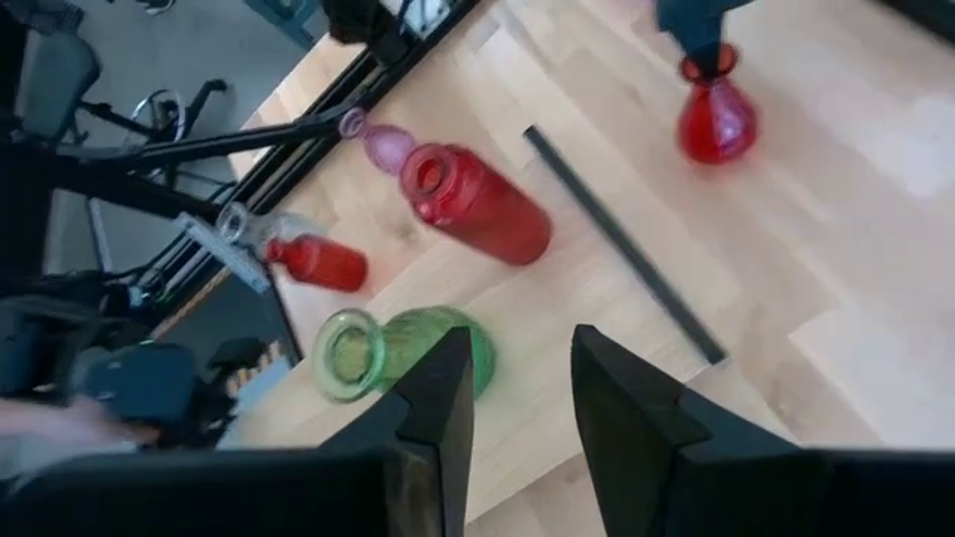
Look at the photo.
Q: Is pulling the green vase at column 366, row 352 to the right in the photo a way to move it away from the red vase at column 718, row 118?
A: No
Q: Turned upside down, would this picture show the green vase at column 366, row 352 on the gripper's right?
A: Yes
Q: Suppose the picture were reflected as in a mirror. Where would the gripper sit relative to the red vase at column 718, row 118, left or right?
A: Right
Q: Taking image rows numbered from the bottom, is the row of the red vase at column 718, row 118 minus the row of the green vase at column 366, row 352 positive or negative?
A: Positive
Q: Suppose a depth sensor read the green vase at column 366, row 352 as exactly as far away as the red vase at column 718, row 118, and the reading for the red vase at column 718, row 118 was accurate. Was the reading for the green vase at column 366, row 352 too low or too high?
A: Too high
